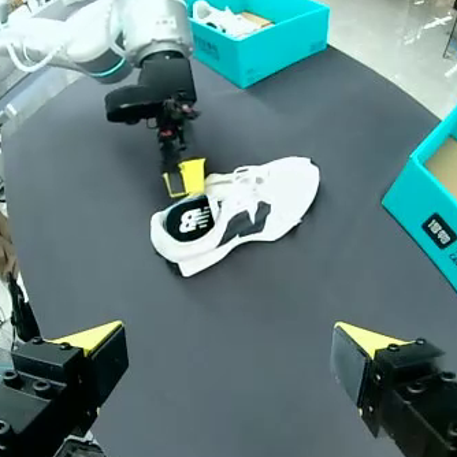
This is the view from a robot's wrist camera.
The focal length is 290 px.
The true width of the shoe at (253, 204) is eleven centimetres.
